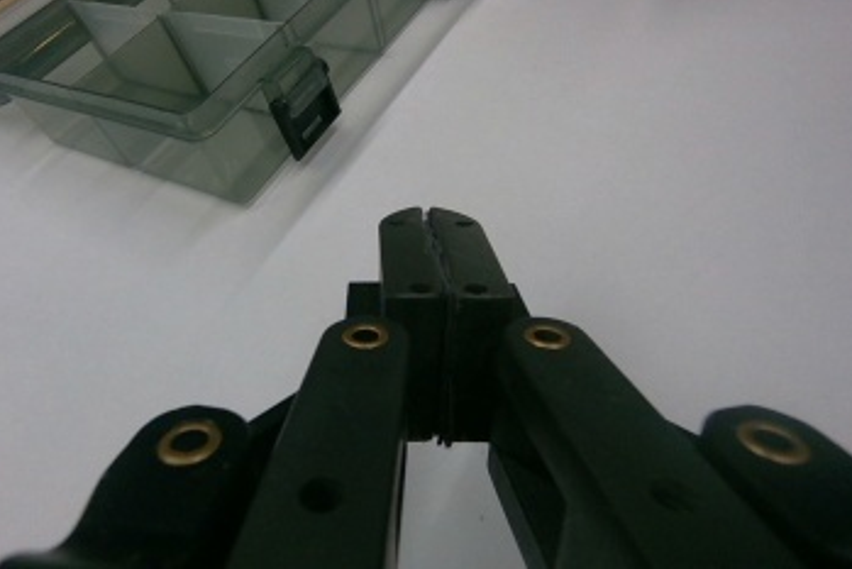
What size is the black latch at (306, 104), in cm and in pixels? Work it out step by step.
Actual size ≈ 2.8 cm
Edge pixels: (286, 63), (321, 133)
Apparent size = √((321 − 286)² + (133 − 63)²) = 78 px
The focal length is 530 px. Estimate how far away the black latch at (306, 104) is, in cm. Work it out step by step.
Depth = focal length × actual size ÷ apparent size = 530 × 2.8 ÷ 78 = 19.0 cm
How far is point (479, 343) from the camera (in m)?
0.083
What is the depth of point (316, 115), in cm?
18.7
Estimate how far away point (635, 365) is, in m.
0.127
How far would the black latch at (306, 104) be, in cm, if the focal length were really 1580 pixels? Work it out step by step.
Depth = focal length × actual size ÷ apparent size = 1580 × 2.8 ÷ 78 = 56.7 cm
